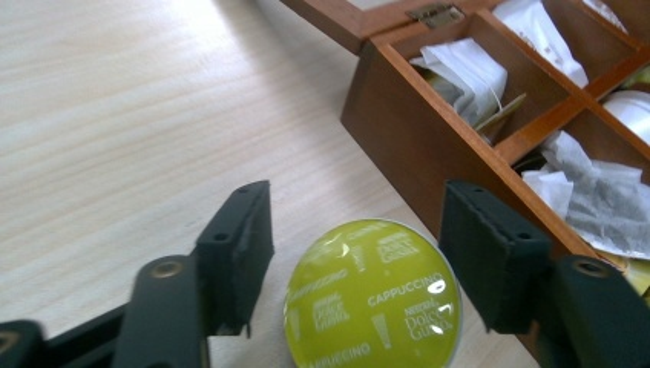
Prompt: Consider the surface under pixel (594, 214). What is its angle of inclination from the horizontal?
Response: 39°

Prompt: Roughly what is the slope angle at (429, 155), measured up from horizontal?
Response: 90°

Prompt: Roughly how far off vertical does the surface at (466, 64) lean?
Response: 76°

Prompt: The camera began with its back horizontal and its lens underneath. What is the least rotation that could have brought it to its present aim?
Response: 30°

